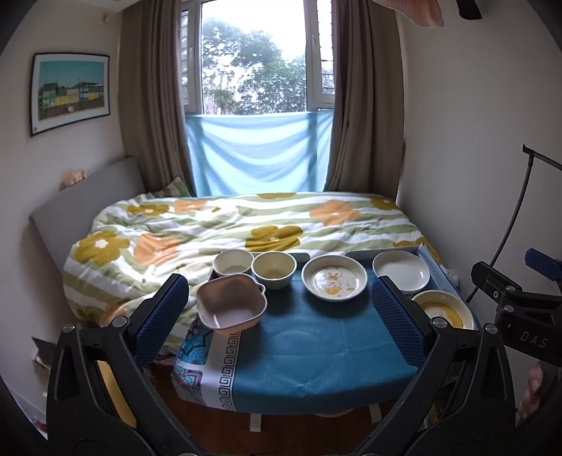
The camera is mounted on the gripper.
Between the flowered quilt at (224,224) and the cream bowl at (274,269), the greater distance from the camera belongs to the flowered quilt.
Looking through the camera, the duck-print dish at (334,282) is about 55.3 centimeters away.
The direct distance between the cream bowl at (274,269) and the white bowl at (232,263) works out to 12.9 centimeters.
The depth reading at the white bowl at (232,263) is 61.3 centimeters.
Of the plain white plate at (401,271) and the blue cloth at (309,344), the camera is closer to the blue cloth.
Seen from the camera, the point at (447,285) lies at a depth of 43.2 centimeters.
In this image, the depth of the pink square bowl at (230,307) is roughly 49.3 centimeters.
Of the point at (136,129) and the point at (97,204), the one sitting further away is the point at (136,129).
